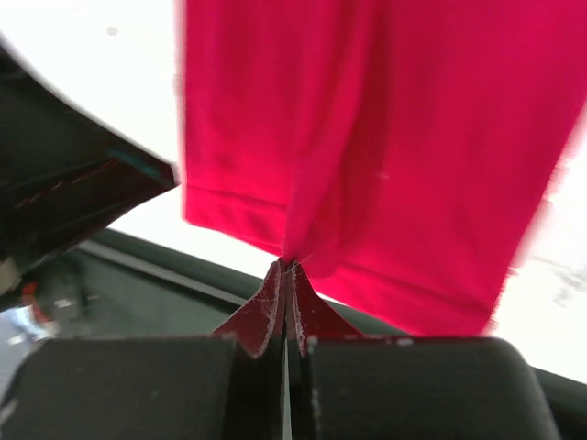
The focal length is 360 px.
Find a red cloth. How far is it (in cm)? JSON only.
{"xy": [373, 141], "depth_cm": 16.1}
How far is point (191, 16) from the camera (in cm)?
19.4
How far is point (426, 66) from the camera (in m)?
0.14
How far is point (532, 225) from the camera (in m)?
0.15
